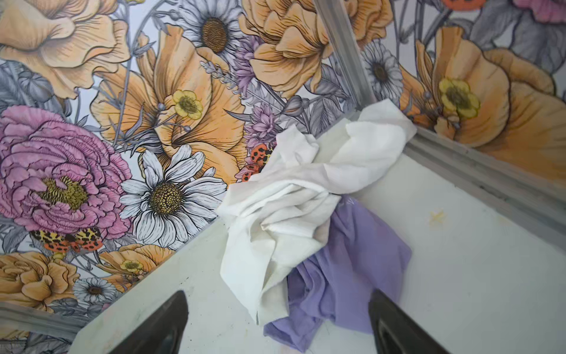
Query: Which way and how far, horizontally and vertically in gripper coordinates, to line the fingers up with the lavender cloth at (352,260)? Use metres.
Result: 0.090 to the right, 0.088 down
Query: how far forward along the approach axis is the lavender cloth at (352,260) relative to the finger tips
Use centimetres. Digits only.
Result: 10.9
